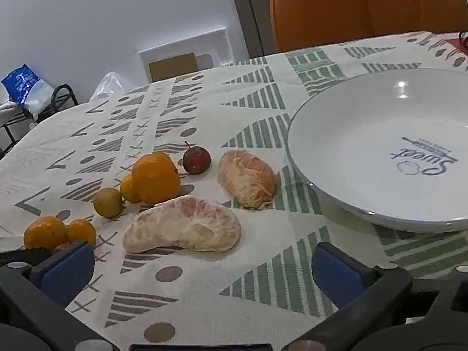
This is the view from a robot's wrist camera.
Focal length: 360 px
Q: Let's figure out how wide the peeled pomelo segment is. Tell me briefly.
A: Around 4.0cm, I'd say.
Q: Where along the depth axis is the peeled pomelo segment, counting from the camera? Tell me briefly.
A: Somewhere near 25.5cm.
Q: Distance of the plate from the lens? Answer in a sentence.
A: Its depth is about 25.6cm.
